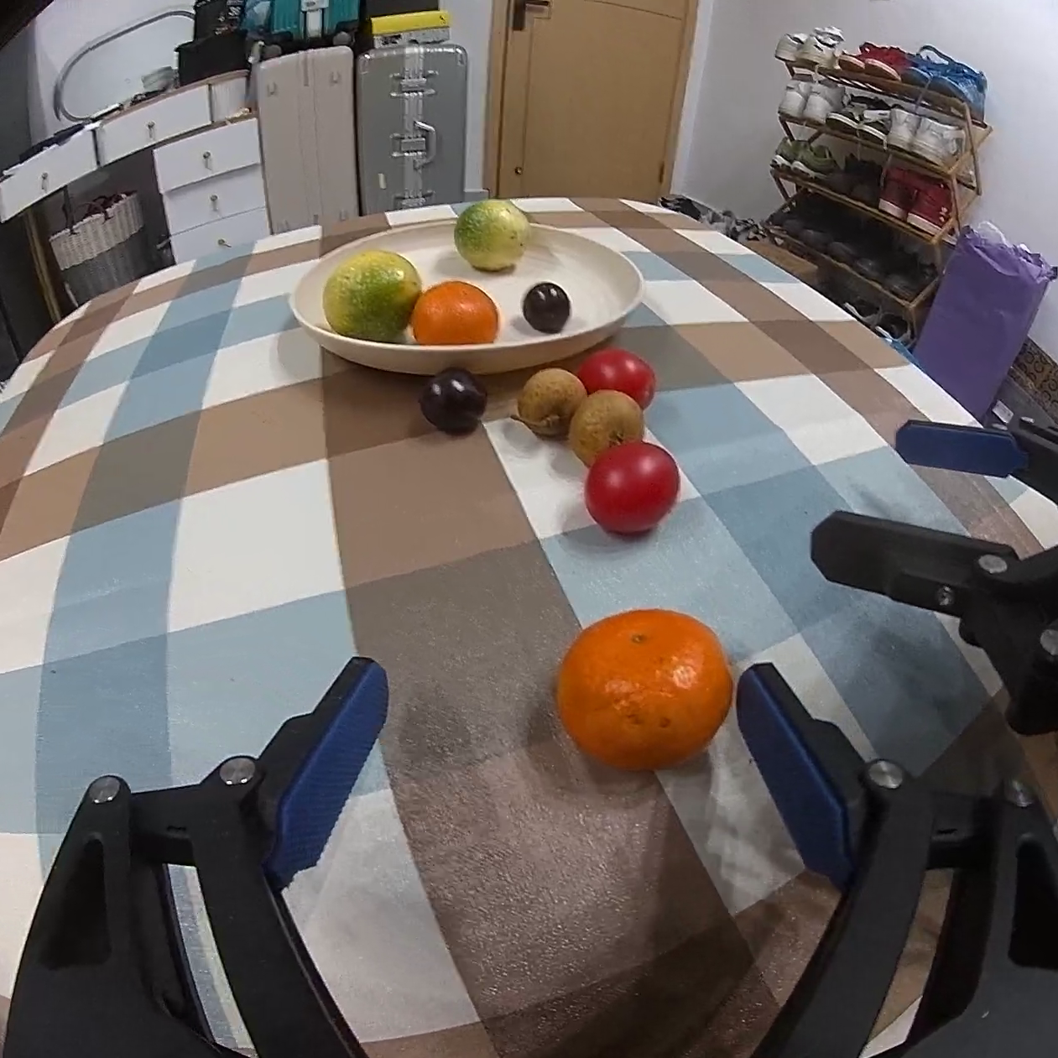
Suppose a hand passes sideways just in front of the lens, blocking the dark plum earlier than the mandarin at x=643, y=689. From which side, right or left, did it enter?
left
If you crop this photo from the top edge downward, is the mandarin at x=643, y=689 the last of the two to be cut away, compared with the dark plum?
yes
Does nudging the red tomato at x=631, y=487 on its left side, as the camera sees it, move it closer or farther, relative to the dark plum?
farther
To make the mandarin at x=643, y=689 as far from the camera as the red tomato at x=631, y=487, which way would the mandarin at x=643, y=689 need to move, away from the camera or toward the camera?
away from the camera
